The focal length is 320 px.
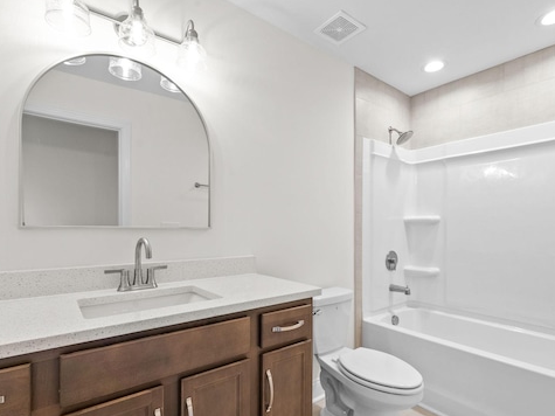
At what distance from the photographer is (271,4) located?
6.17 feet

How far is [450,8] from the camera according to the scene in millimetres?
1873

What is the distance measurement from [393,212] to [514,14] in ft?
5.09

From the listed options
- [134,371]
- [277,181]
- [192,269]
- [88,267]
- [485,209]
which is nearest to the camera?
[134,371]

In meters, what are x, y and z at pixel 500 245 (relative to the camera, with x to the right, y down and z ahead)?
(1.73, 0.30, 2.36)

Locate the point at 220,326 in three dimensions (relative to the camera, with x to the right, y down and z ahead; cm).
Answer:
(-19, 41, 108)

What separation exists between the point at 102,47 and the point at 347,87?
169 cm

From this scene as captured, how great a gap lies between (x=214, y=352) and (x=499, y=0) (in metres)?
2.34

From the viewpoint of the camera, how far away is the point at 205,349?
3.42 feet

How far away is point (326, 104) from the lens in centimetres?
234

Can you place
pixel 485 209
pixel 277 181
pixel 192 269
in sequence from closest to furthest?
pixel 192 269 → pixel 277 181 → pixel 485 209

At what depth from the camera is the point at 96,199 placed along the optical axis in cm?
144

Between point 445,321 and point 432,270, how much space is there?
17.2 inches

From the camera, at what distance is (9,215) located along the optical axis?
1264mm

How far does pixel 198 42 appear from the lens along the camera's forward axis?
162cm

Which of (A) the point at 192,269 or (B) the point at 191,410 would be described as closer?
(B) the point at 191,410

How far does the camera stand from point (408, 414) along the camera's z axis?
1.95 m

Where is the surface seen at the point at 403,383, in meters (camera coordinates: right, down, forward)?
(0.63, 0.87, 1.51)

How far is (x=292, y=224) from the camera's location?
82.1 inches

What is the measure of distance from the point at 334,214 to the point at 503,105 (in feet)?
5.30

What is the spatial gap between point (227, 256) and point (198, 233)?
211 millimetres

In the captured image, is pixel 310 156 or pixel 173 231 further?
pixel 310 156

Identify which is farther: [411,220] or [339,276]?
[411,220]
